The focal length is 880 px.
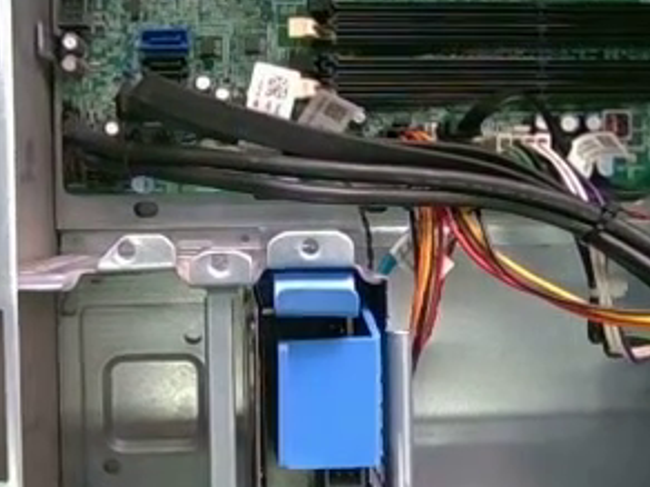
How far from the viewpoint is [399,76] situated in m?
0.310

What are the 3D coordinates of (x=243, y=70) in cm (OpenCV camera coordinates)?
(-2.9, -6.1, 31.0)

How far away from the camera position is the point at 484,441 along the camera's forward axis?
13.35 inches

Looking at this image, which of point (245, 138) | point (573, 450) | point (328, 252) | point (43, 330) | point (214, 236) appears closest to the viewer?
point (328, 252)

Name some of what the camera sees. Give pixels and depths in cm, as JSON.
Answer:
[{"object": "disk", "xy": [326, 394], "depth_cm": 17.6}]

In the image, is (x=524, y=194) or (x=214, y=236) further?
(x=214, y=236)

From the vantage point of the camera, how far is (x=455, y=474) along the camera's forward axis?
33.8 cm

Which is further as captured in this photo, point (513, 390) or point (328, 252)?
point (513, 390)

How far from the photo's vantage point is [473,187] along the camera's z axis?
0.835 ft

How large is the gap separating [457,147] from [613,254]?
5.6cm

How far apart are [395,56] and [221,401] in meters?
0.173

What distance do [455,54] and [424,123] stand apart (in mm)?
28

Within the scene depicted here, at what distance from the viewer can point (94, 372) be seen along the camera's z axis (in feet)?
1.059

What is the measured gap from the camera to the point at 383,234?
0.892 ft

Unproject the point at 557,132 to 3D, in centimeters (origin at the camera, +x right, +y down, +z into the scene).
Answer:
(8.0, -3.9, 30.6)

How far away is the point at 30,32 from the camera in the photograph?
0.279 metres

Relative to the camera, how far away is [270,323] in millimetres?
178

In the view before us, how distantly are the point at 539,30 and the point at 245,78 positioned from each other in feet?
0.349
